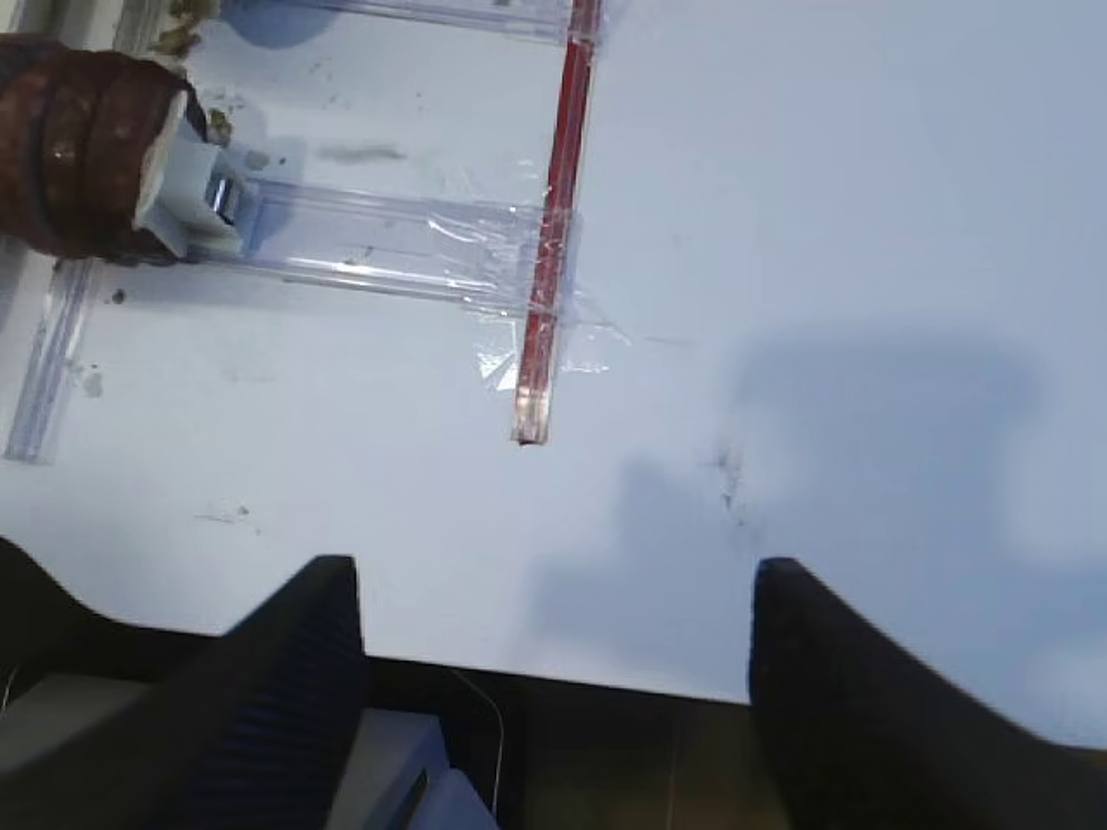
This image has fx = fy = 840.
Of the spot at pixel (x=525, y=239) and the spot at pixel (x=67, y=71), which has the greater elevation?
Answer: the spot at pixel (x=67, y=71)
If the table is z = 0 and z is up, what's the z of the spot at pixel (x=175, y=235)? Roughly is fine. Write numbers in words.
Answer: one inch
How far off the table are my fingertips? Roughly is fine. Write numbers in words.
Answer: seven inches
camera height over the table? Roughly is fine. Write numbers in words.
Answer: eleven inches
